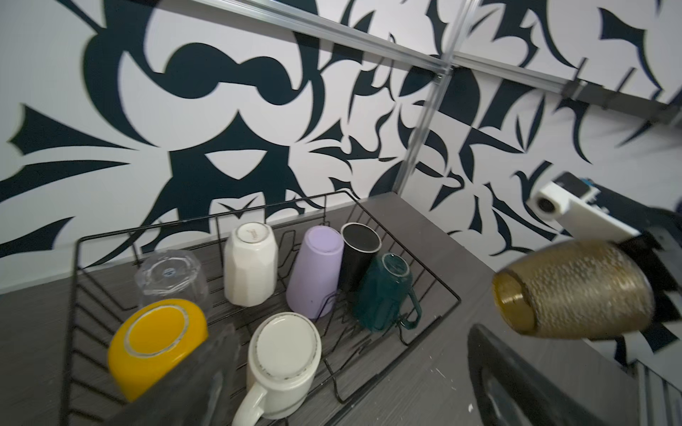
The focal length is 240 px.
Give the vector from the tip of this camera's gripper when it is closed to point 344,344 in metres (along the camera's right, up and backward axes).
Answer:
(-0.006, -0.172, -0.310)

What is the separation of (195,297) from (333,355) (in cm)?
22.3

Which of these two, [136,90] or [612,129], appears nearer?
[136,90]

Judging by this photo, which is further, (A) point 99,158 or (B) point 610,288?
(A) point 99,158

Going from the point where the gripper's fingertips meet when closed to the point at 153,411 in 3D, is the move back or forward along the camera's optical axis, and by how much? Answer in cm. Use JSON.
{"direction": "back", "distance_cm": 3.8}

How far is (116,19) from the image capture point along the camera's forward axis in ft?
0.977

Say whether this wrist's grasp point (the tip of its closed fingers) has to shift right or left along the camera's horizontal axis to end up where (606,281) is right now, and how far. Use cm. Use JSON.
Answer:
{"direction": "right", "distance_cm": 17.9}

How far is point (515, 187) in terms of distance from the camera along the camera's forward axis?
0.694 m

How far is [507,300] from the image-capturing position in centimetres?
20.3

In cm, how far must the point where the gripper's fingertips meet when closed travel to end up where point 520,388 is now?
5.6

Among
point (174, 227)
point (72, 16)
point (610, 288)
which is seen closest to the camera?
point (610, 288)

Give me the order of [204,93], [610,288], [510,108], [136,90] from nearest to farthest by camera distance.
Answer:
1. [610,288]
2. [136,90]
3. [204,93]
4. [510,108]

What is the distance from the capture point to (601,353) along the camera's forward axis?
548mm

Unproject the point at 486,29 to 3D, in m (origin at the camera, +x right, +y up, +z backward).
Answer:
(0.399, 0.474, -0.683)

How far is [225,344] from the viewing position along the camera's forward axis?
0.088m

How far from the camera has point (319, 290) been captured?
0.365 m

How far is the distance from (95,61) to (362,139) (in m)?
0.556

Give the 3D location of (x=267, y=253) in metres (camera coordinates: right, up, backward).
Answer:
(-0.118, -0.067, -0.350)

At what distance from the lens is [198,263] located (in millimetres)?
318

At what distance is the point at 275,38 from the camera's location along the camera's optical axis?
43.0cm

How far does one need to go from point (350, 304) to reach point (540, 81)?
27.25 inches

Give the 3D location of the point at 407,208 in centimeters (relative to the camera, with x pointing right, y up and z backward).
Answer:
(21.9, -1.2, -87.0)

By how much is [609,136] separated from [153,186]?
949mm

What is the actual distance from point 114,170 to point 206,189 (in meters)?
0.137

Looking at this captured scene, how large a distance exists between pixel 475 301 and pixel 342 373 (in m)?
0.381

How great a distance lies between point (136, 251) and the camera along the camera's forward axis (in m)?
0.440

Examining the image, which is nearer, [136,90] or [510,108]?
[136,90]
